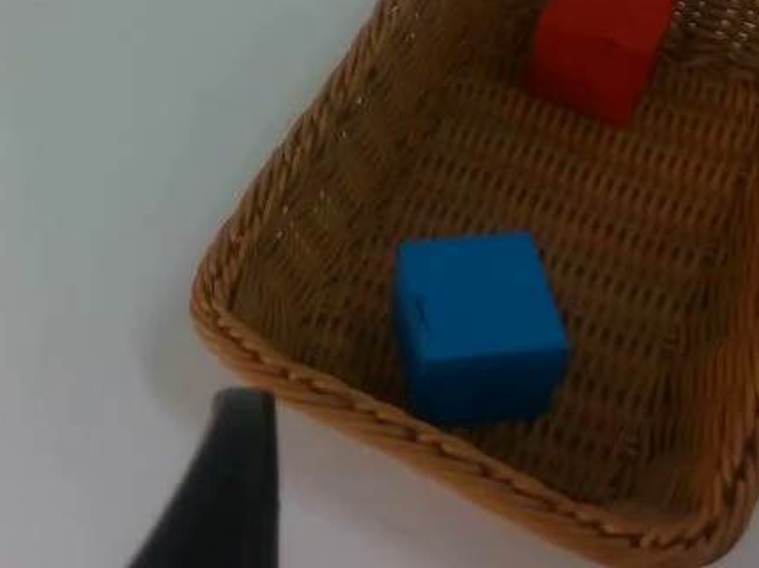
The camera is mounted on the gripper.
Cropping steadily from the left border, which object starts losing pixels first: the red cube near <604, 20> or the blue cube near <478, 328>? the blue cube
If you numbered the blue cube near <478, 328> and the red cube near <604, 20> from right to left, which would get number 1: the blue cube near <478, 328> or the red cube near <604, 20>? the red cube
